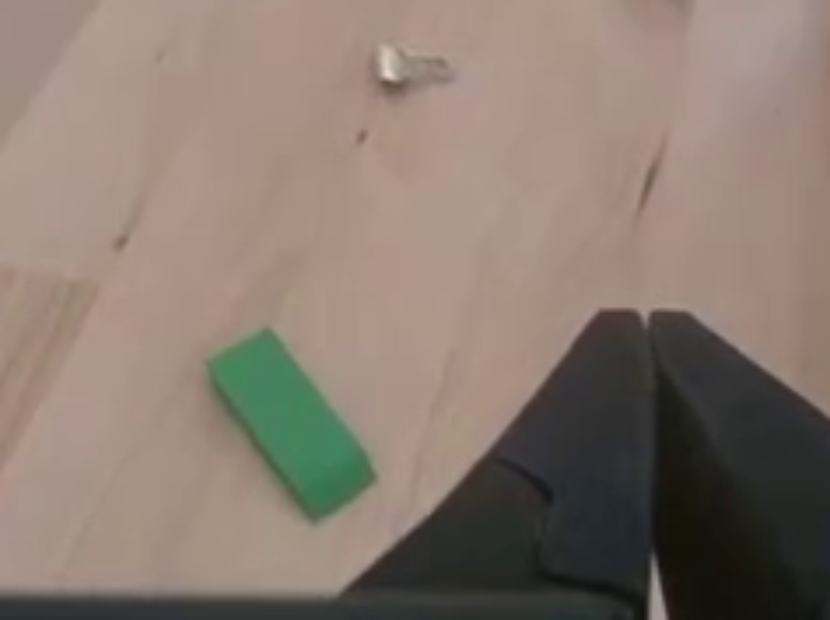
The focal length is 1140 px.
How long is the small green block in actual size, in cm? A rough figure will do. Spell it out. Answer: Five centimetres
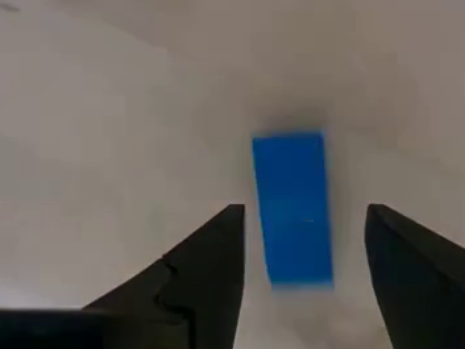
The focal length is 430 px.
How long is the small blue block in actual size, in cm? A rough figure will do. Spell it out. Answer: Five centimetres
